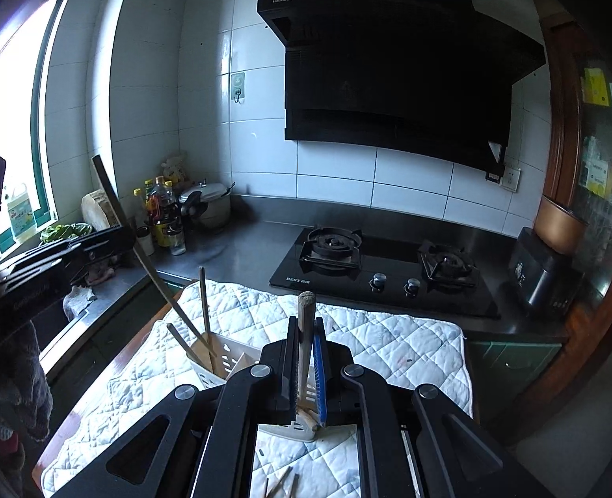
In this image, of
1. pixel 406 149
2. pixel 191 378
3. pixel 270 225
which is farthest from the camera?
pixel 270 225

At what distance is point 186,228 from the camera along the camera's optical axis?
966mm

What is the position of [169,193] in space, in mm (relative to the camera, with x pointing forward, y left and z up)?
(810, 519, 218)

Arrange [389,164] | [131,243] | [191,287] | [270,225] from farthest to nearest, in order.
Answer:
[270,225] → [389,164] → [191,287] → [131,243]

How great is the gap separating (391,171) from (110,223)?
106.3 cm

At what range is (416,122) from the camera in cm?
72.3

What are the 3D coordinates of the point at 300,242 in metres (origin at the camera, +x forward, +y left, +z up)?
(0.918, 0.021, 0.023)

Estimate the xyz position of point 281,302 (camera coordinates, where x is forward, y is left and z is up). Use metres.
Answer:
(0.589, 0.059, -0.132)

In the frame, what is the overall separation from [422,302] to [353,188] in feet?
1.802

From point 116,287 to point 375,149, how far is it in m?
1.081

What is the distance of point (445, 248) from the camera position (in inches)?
32.36

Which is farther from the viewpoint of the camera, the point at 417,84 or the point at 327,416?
the point at 417,84

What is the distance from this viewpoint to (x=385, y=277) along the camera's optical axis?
0.683 m

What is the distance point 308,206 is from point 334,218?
0.403ft

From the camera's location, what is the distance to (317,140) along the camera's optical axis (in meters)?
0.861

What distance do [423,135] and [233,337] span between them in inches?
34.71

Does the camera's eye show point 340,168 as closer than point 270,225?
Yes

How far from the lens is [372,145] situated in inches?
32.18

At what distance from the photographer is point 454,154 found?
734mm

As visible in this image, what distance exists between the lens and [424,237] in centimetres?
94.9

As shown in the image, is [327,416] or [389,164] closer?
[327,416]

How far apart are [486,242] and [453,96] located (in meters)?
0.632

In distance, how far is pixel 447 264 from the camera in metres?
0.717
